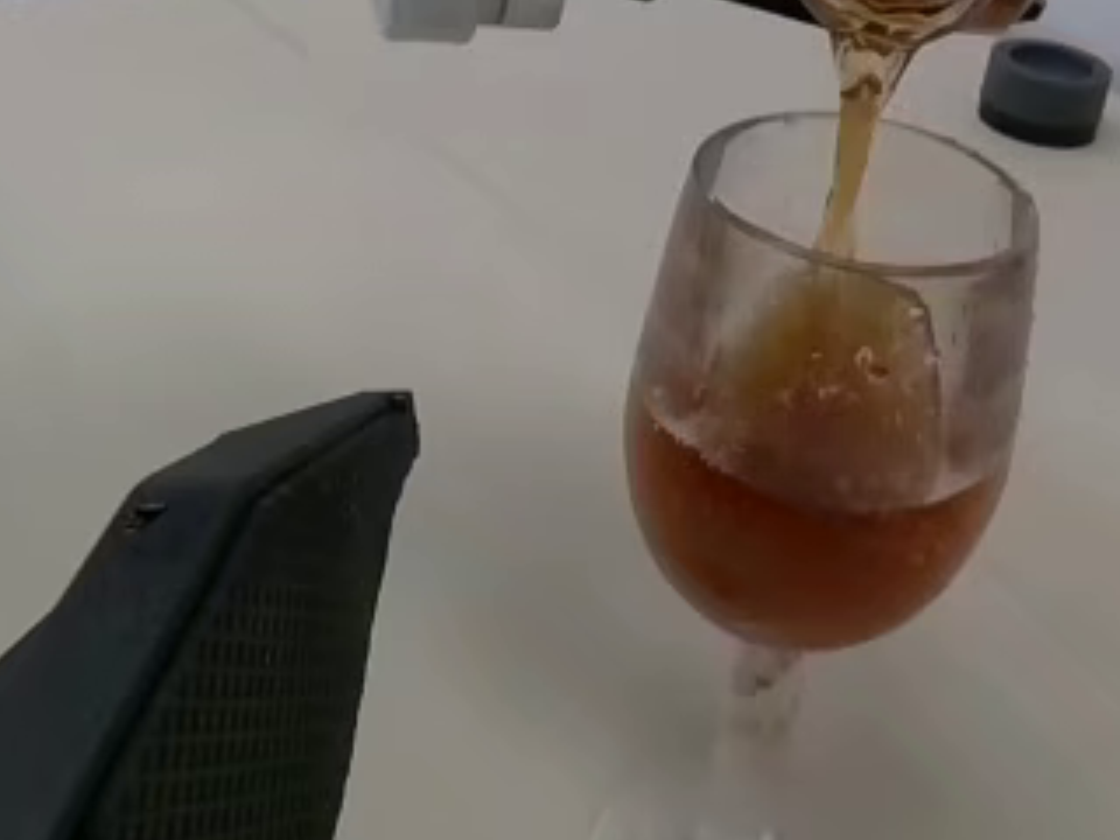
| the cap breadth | 0.06 meters |
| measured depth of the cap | 0.66 meters |
